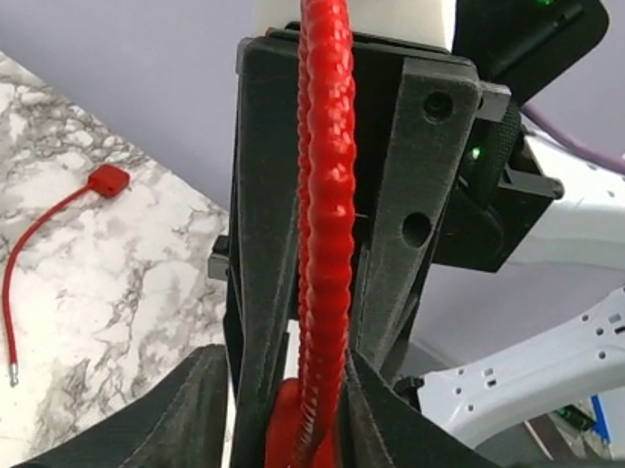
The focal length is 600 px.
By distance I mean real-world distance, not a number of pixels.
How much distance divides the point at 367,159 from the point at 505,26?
101 mm

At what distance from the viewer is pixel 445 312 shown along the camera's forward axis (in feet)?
2.745

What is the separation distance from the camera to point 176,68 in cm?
69.4

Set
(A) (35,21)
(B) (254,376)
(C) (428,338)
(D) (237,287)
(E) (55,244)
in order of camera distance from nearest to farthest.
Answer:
1. (B) (254,376)
2. (D) (237,287)
3. (E) (55,244)
4. (A) (35,21)
5. (C) (428,338)

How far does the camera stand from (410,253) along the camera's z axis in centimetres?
16.3

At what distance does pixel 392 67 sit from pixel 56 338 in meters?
0.436

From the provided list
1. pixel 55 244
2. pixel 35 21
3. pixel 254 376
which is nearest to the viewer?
pixel 254 376

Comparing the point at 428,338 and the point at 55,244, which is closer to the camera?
the point at 55,244

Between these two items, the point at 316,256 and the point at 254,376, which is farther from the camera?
the point at 254,376

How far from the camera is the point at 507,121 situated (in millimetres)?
263

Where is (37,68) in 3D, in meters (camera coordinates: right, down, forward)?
(-0.325, -0.194, 0.712)

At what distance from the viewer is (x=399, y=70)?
6.49 inches

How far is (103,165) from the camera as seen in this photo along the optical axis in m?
0.646

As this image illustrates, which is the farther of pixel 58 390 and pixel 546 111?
pixel 546 111

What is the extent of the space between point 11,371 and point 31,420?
1.68 inches

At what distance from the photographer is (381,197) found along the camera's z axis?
0.163m

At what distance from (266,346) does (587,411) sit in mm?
1065

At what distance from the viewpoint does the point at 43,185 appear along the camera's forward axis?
59.9cm

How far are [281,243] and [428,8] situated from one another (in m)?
0.078

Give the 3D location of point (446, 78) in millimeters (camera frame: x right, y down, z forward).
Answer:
(34, -40, 157)

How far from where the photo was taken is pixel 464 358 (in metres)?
0.870

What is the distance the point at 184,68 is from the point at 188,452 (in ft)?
2.130

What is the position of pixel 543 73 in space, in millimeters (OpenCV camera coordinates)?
(96, -66, 253)
